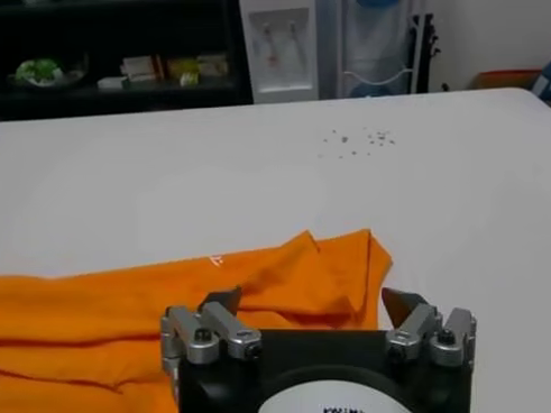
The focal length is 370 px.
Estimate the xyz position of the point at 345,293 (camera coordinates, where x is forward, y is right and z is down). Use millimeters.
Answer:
(323, 62, 77)

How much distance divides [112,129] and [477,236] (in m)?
0.605

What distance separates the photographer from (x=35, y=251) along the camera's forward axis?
0.429 m

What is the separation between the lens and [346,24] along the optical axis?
178.6cm

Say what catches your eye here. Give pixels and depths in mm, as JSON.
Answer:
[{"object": "cloth", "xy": [269, 281], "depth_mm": 341}]

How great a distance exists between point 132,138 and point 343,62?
1.512 m

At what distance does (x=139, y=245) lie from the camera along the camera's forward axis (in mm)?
417

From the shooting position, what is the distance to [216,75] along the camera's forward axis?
184.4 cm

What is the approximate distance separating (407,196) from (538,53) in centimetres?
194.8

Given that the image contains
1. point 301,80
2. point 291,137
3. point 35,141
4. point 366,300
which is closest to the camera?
point 366,300

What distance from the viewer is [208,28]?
1835mm

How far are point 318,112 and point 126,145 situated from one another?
325 mm

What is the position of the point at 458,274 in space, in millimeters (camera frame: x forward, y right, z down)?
(333, 171, 63)

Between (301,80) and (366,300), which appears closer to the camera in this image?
(366,300)

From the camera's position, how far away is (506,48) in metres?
1.782

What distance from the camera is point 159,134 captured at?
632 millimetres

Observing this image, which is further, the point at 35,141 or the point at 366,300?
the point at 35,141

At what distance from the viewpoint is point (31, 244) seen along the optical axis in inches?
17.34
